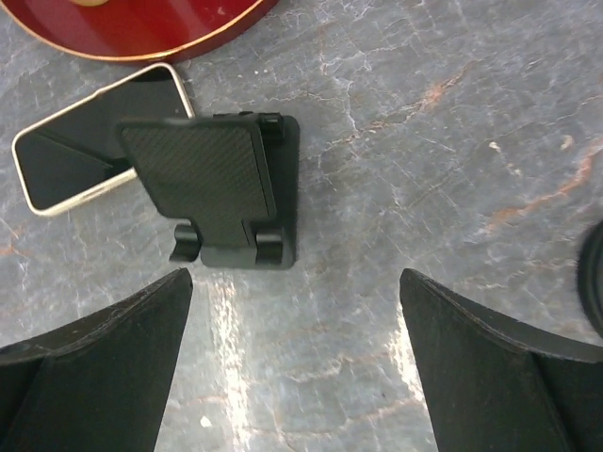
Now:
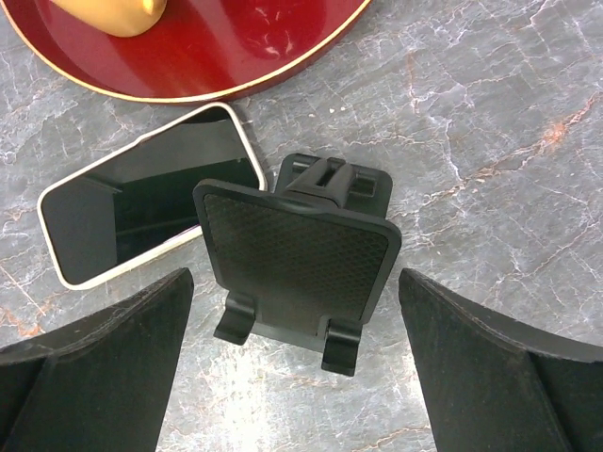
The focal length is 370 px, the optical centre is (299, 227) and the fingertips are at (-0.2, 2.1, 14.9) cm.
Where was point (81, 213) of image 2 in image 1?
[48, 152]
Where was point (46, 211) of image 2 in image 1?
[19, 151]
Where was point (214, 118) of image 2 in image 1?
[159, 77]
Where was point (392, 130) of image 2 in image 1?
[304, 89]
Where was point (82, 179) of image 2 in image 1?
[50, 125]
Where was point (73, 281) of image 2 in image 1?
[41, 207]
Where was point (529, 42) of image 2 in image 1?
[419, 18]
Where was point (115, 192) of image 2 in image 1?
[77, 136]
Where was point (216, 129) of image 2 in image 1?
[159, 85]
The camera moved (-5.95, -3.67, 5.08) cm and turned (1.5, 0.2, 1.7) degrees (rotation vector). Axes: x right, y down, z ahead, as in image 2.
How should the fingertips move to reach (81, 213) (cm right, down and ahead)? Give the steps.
Match in image 1: (48, 152)
Lens distortion: small
Without the rotation = (48, 152) rotated by (-1.5, -0.2, -1.7) degrees = (45, 169)
Shift in y = 169 - 213 = -44 px
Pixels from centre = 169 - 227 = -58 px
Depth = (focal length * move down - pixels from centre * move ahead) / shift = (370 * (-3.67) - (-58) * 5.08) / (-44) = (-1357.9 - (-294.64)) / (-44) = -1063.26 / (-44) = 24.2 cm
Right of the camera ≈ -14.5 cm
Down from the camera ≈ -0.9 cm
From the fingertips = (right, down, depth) - fingertips = (-14.5, -0.9, 24.2) - (-0.2, 2.1, 14.9) = (-14.3, -3.0, 9.3) cm
Between the fingers? no
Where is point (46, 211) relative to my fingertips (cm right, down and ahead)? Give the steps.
Match in image 1: (19, 151)
Lens distortion: small
Without the rotation = (19, 151) rotated by (-1.5, -0.2, -1.7) degrees = (16, 169)
Shift in y = 169 - 211 = -42 px
Pixels from centre = 169 - 227 = -58 px
Depth = (focal length * move down - pixels from centre * move ahead) / shift = (370 * (-3.67) - (-58) * 5.08) / (-42) = (-1357.9 - (-294.64)) / (-42) = -1063.26 / (-42) = 25.3 cm
Right of the camera ≈ -17.6 cm
Down from the camera ≈ -1.1 cm
From the fingertips = (right, down, depth) - fingertips = (-17.6, -1.1, 25.3) - (-0.2, 2.1, 14.9) = (-17.4, -3.2, 10.4) cm
Between the fingers? no
